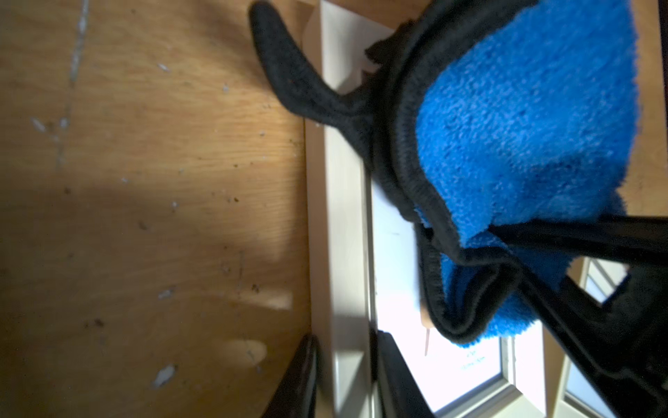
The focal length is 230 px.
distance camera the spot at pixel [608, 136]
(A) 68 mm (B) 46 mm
(A)
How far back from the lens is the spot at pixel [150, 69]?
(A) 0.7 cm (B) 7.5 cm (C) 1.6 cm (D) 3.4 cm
(B)
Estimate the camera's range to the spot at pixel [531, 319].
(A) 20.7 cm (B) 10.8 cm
(B)
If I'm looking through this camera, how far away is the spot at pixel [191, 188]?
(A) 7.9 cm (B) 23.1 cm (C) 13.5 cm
(A)
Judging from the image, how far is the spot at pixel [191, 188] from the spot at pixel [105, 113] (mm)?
30 mm
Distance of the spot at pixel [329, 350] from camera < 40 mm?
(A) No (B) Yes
(A)
